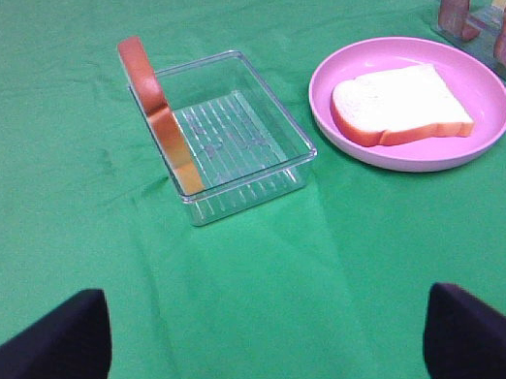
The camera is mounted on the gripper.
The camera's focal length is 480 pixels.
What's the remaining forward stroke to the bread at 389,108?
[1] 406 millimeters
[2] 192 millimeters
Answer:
1
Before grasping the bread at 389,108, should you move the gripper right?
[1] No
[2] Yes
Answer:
2
